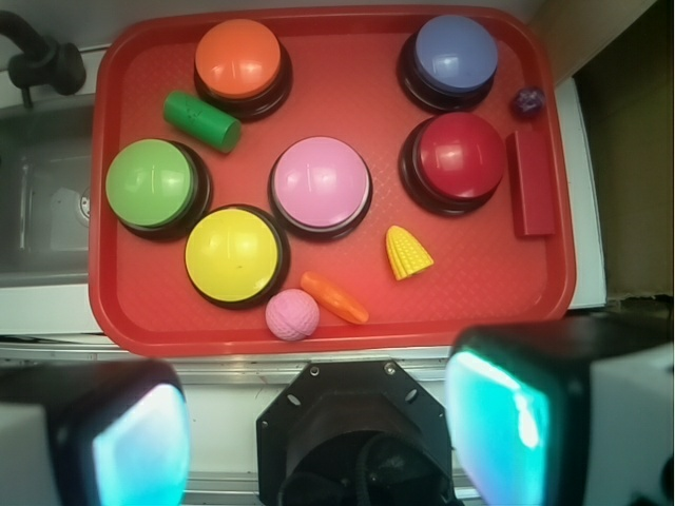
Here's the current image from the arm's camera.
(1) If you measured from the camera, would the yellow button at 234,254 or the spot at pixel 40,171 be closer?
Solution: The yellow button at 234,254.
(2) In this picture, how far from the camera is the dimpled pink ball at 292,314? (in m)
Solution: 0.257 m.
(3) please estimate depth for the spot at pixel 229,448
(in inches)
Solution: 11.2 in.
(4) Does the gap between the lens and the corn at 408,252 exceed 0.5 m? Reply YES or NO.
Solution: NO.
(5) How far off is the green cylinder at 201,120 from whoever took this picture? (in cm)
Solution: 27.6 cm.
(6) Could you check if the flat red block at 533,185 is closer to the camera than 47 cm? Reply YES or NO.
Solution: YES.
